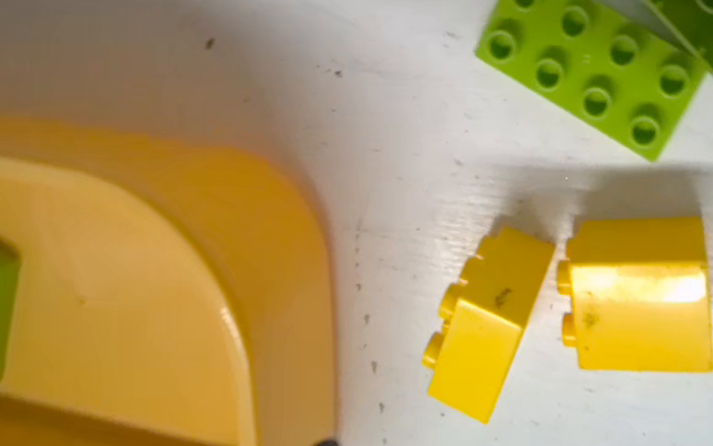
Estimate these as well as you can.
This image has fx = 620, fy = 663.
camera to point (133, 373) distance pls
A rough figure will do. -> approx. 30 centimeters
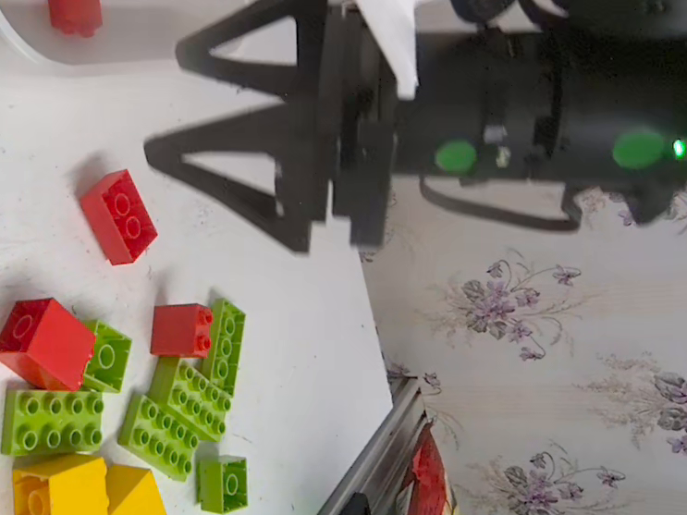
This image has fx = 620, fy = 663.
camera to point (280, 392) distance pls
A rough figure will do. -> approx. 56 centimeters
